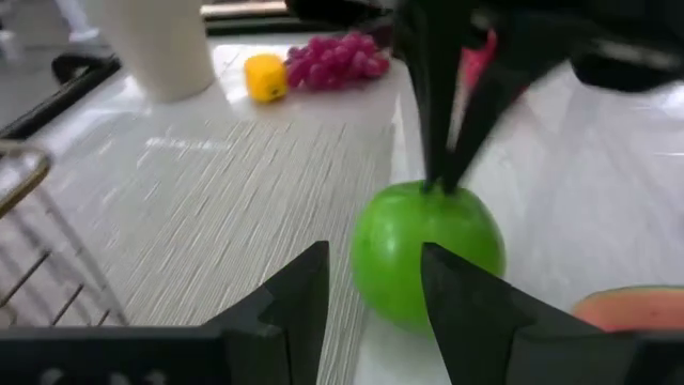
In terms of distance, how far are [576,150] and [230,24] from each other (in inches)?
21.03

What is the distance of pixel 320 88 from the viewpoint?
0.406 m

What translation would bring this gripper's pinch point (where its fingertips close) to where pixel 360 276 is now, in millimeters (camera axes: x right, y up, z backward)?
(-3, -19, -56)

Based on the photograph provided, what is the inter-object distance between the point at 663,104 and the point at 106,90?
0.648 meters

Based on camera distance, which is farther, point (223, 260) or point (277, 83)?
point (277, 83)

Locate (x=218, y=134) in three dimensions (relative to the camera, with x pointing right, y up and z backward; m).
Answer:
(-0.134, 0.065, -0.365)

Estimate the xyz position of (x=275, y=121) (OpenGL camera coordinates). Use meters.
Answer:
(-0.075, 0.080, -0.372)

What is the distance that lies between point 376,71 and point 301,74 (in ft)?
0.282

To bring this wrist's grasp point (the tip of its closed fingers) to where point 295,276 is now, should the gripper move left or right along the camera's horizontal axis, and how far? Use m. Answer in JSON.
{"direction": "left", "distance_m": 0.022}

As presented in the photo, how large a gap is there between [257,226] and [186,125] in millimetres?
189

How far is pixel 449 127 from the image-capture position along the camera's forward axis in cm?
13.9

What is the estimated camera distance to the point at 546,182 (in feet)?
0.894

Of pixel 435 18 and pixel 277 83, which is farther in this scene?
pixel 277 83

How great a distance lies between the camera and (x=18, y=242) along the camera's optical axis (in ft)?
0.912

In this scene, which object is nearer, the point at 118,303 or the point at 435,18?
the point at 435,18

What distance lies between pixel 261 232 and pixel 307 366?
0.641 feet

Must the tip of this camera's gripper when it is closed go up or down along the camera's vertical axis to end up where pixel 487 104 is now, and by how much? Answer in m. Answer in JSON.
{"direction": "up", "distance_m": 0.055}

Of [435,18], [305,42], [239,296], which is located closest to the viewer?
[435,18]

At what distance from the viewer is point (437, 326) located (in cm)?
9.2

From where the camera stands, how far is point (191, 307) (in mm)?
221

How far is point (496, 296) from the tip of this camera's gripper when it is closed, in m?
0.045

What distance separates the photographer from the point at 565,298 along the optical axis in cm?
20.4

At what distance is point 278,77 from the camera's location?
38.0 cm

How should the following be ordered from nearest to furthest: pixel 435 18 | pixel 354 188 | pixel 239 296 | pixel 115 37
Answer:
pixel 435 18
pixel 239 296
pixel 354 188
pixel 115 37

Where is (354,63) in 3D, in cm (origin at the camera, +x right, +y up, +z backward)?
(1.0, 14.7, -38.4)

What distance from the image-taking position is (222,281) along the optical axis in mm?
233

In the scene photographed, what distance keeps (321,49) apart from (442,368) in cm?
33.6
